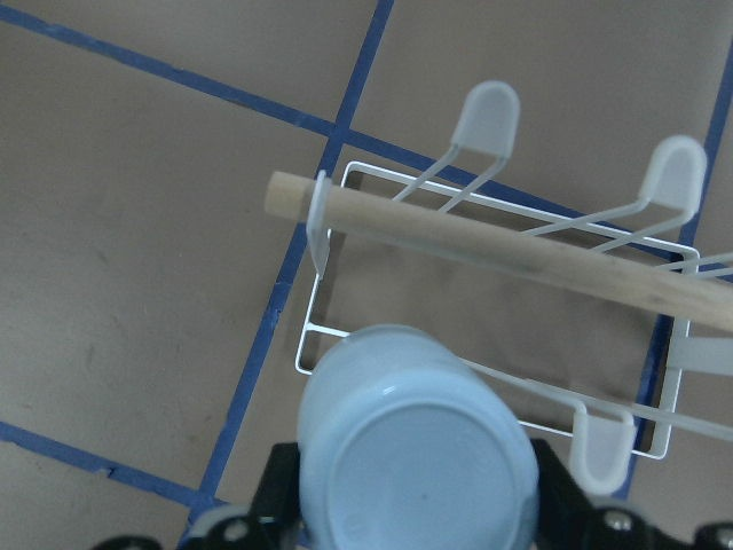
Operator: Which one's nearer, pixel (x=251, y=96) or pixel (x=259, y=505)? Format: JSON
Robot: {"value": "pixel (x=259, y=505)"}
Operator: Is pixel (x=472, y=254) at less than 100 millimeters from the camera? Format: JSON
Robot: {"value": false}
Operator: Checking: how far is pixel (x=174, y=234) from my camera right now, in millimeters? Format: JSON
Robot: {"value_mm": 325}
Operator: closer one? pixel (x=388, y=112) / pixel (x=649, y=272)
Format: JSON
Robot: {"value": "pixel (x=649, y=272)"}
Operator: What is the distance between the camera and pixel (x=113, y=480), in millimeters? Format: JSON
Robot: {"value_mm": 307}
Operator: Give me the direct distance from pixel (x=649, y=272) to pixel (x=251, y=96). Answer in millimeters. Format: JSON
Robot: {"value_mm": 264}
